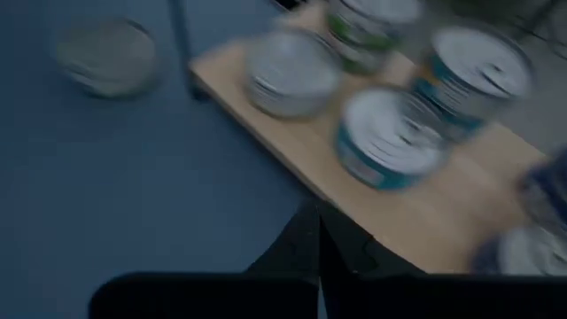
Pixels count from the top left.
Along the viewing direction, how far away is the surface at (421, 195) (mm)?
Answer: around 230 millimeters
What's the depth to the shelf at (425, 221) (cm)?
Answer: around 21.9 centimeters
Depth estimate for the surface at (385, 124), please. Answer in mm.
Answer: around 217 millimeters
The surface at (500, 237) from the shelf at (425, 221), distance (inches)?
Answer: around 2.3 inches
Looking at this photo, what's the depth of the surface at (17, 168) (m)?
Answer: around 0.237 meters
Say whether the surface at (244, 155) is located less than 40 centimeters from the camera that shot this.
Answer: yes
